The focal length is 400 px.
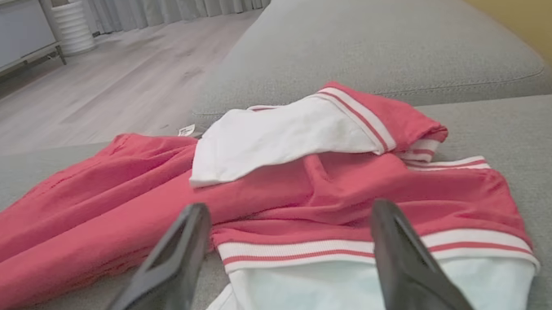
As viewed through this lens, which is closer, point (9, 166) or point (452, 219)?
point (452, 219)

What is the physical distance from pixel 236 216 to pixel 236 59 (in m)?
0.559

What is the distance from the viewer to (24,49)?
8.472 ft

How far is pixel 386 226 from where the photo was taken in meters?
0.093

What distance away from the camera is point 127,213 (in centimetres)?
24.6

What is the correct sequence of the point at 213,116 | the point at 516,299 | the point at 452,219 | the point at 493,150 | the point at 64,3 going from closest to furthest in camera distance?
1. the point at 516,299
2. the point at 452,219
3. the point at 493,150
4. the point at 213,116
5. the point at 64,3

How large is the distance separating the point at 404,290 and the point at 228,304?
0.132 meters

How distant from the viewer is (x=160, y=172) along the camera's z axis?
0.287 metres

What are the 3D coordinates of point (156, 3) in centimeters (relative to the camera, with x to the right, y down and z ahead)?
(-107.0, -135.2, 370.8)

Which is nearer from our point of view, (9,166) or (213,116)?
(9,166)

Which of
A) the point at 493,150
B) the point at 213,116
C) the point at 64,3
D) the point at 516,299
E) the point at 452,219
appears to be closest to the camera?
the point at 516,299

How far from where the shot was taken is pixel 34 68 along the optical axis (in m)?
2.980

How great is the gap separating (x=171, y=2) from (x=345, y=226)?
12.643 ft

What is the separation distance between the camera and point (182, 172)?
0.959 ft

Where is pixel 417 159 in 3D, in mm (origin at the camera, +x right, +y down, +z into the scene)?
(98, 3, 277)

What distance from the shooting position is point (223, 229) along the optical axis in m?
0.229

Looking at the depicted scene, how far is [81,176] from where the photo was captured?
0.299m

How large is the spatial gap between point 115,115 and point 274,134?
5.319 feet

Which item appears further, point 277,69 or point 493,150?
point 277,69

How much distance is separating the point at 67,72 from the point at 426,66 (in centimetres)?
263.5

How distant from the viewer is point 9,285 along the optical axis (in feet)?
0.703

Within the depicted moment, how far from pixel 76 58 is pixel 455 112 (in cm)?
316.6

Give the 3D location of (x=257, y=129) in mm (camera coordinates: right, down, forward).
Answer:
(-13, -18, 290)
